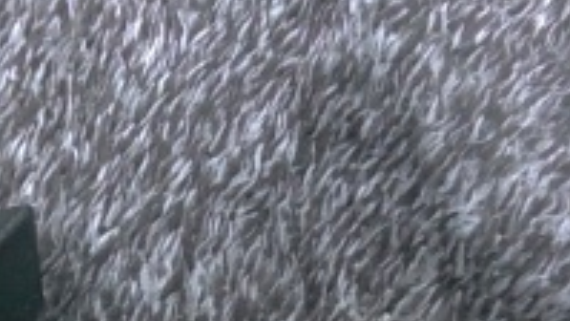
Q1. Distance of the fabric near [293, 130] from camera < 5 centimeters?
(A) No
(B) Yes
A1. (A) No

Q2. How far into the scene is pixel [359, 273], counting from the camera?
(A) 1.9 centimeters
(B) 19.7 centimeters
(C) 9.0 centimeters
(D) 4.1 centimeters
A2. (C) 9.0 centimeters

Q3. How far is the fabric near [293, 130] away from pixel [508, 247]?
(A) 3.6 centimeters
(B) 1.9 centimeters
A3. (A) 3.6 centimeters

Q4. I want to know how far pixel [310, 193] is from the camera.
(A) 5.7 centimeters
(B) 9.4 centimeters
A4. (B) 9.4 centimeters

